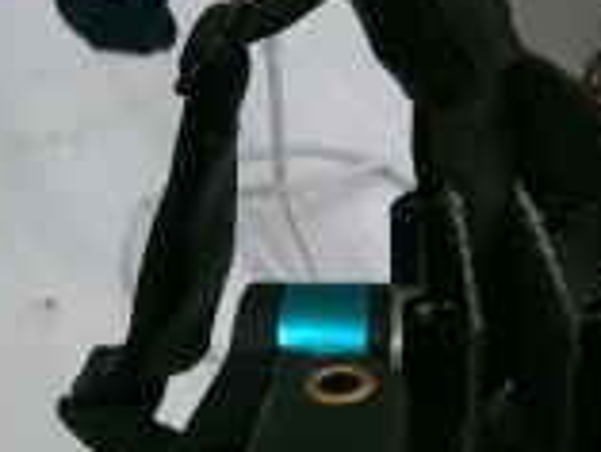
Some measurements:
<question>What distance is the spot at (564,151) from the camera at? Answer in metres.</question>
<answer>0.093 m</answer>
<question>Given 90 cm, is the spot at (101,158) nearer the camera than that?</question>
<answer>Yes</answer>
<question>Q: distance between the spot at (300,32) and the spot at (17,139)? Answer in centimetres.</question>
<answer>17.7 cm</answer>
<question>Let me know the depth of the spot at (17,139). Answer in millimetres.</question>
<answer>434 mm</answer>
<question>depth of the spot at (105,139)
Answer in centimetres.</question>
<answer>43.2 cm</answer>
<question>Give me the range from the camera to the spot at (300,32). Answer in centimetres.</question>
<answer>51.0 cm</answer>
